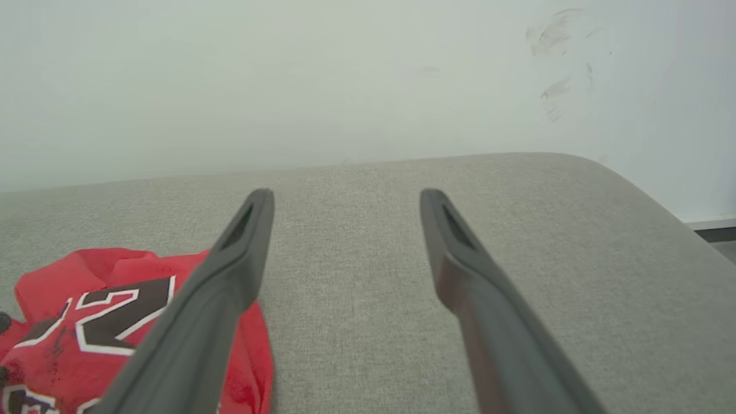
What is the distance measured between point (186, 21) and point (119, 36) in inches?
4.30

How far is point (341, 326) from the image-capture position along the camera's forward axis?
258mm

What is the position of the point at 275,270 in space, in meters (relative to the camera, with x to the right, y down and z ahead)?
(-0.076, 0.052, 0.301)

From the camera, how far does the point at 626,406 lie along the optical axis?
220 mm

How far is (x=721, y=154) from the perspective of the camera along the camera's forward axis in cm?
70.7

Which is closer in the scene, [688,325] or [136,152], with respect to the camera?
[688,325]

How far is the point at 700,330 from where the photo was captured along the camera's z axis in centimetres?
25.9

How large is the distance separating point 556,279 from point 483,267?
250 millimetres

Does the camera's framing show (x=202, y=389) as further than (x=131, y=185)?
No

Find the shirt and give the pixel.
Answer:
(87,267)

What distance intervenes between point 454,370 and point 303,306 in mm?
110

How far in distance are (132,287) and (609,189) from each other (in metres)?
0.451

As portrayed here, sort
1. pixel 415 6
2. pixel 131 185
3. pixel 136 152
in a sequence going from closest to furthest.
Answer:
pixel 131 185 → pixel 415 6 → pixel 136 152

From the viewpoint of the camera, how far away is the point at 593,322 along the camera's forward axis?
0.265m

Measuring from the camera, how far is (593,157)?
27.13 inches

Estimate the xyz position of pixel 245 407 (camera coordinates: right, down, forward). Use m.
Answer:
(-0.063, 0.102, 0.190)

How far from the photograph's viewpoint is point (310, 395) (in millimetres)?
221

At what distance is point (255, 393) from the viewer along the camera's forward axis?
0.663ft

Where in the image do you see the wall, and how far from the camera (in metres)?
[313, 25], 0.528 metres
